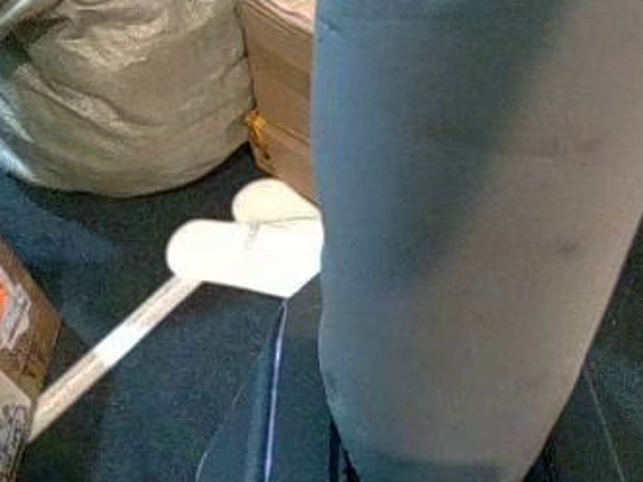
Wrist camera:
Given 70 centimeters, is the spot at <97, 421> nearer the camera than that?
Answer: no
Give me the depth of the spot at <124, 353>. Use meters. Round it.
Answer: 0.95
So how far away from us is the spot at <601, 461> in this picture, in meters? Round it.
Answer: 0.07
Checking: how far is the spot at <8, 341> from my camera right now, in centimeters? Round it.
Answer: 87
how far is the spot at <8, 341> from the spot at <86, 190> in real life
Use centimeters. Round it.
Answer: 25
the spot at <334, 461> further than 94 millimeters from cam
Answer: no
